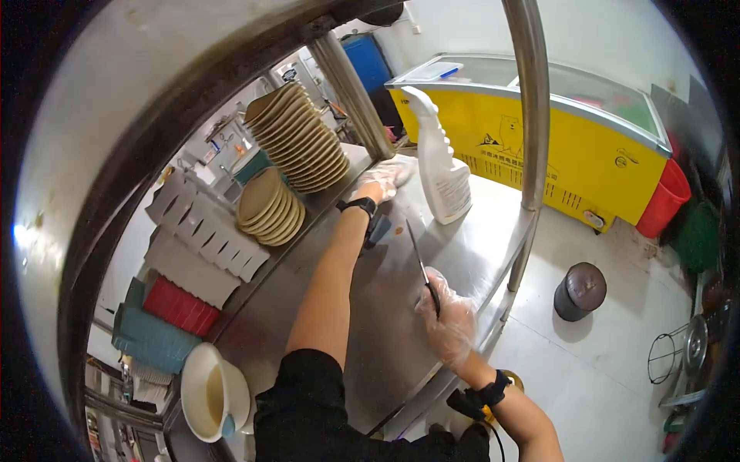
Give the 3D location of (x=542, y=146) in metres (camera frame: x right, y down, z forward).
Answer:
(0.263, -0.145, 0.286)

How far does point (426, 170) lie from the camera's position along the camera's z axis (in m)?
0.361

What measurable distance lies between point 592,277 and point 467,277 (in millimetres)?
1073

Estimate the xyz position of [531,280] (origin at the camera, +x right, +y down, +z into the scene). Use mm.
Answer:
(944, 254, 1200)

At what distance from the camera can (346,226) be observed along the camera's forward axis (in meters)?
0.370

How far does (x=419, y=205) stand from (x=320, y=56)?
1.471ft

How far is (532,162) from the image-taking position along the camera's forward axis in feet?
1.037

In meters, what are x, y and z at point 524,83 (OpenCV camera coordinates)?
(0.199, -0.208, 0.221)

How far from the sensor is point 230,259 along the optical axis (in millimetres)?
545

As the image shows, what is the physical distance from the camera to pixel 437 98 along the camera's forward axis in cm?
146.1

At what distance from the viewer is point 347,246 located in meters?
0.356

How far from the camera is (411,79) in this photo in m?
1.356

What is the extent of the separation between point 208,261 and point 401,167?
1.864ft

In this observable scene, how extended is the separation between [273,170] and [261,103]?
0.210 meters

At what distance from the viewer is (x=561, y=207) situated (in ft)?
4.030

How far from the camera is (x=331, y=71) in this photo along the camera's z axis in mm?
470

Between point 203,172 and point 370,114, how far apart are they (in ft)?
6.885
